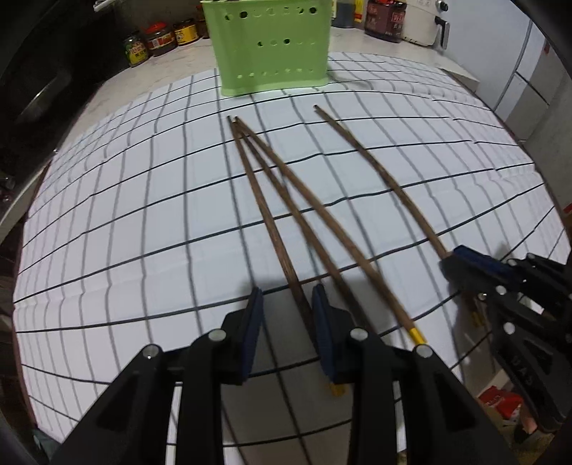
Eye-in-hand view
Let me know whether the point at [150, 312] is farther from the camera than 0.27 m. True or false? False
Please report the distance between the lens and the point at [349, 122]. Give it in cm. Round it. Approximately 19 cm
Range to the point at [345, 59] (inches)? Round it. Approximately 11 in
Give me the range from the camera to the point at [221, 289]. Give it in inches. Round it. Approximately 5 in
